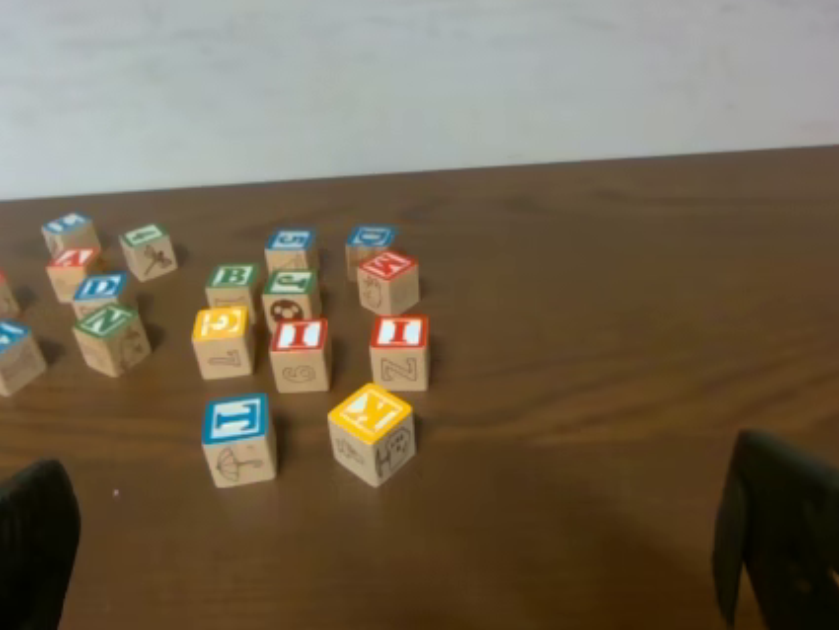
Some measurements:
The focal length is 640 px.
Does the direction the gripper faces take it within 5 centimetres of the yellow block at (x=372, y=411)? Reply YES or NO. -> NO
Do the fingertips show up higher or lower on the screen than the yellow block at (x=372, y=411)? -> lower
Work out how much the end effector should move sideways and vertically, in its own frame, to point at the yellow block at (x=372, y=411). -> left by 0.3 inches, down by 4.6 inches
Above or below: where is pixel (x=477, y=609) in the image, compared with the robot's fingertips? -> below
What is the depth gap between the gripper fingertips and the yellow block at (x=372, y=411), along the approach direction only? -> 7.0 inches
